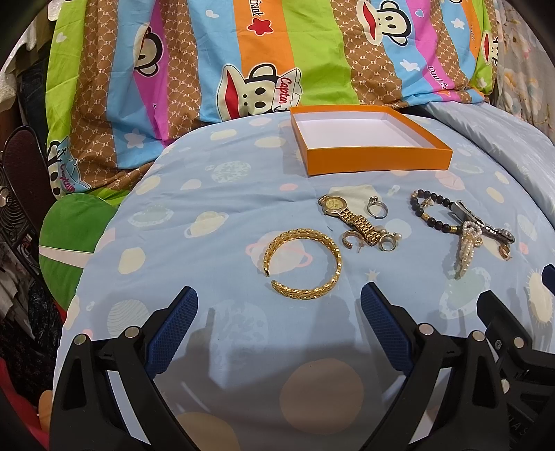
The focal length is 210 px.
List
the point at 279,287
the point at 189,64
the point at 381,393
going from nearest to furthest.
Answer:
the point at 381,393
the point at 279,287
the point at 189,64

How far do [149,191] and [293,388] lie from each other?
292mm

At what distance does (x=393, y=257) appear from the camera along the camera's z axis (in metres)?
0.146

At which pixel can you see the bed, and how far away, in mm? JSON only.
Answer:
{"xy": [215, 207], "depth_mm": 215}

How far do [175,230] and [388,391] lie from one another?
0.222 meters

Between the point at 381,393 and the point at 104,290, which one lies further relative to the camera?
the point at 104,290

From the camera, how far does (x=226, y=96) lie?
437 millimetres

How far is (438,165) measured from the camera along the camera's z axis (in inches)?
8.52

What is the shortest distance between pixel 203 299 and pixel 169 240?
0.080 m

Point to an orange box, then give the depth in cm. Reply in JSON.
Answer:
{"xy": [377, 161], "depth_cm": 21.9}

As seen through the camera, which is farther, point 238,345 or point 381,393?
point 238,345

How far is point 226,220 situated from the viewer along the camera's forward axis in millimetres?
200

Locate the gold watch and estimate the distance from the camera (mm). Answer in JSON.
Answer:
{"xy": [348, 216], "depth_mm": 180}

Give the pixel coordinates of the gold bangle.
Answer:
(301,265)

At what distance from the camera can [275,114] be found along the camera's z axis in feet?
1.392

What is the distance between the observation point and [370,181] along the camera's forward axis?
21.5 cm

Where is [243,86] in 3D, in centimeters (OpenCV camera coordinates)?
(-8.0, -32.8, 42.2)

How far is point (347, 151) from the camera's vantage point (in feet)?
0.694

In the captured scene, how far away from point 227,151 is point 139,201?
0.152 meters

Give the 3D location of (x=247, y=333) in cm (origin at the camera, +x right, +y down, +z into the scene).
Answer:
(-1.9, 6.9, 12.3)

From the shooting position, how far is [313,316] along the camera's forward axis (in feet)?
0.413
